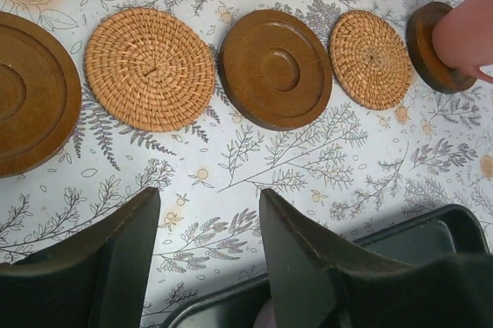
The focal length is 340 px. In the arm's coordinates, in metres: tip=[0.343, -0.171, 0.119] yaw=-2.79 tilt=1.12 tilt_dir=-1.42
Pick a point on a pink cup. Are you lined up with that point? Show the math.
Pink cup: at (464, 34)
Where the gripper would land, going straight down: (154, 206)
Error right in the picture ~ 0.300 m
Error up in the picture ~ 0.175 m
Picture right, in the arm's axes = (cos(yaw), sin(yaw)) = (cos(-2.79), sin(-2.79)) = (-0.939, -0.344)
Picture up, in the arm's axes = (-sin(yaw), cos(yaw)) = (0.344, -0.939)
Move = error right * picture right + error up * picture up = 0.300 * (-0.939, -0.344) + 0.175 * (0.344, -0.939) = (-0.221, -0.268) m
New position = tip + move = (0.343, -0.171) + (-0.221, -0.268) = (0.122, -0.439) m
Length of the move = sqrt((-0.221)**2 + (-0.268)**2) = 0.347 m
Lined up (within 0.02 m)? 0.347 >= 0.02, so no
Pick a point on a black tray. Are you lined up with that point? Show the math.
Black tray: at (211, 326)
Where the gripper would land, going straight down: (154, 206)
Error right in the picture ~ 0.045 m
Error up in the picture ~ -0.087 m
Picture right, in the arm's axes = (cos(yaw), sin(yaw)) = (cos(-2.79), sin(-2.79)) = (-0.939, -0.344)
Picture up, in the arm's axes = (-sin(yaw), cos(yaw)) = (0.344, -0.939)
Move = error right * picture right + error up * picture up = 0.045 * (-0.939, -0.344) + (-0.087) * (0.344, -0.939) = (-0.072, 0.066) m
New position = tip + move = (0.343, -0.171) + (-0.072, 0.066) = (0.271, -0.105) m
Length of the move = sqrt((-0.072)**2 + 0.066**2) = 0.098 m
Lined up (within 0.02 m)? 0.098 >= 0.02, so no
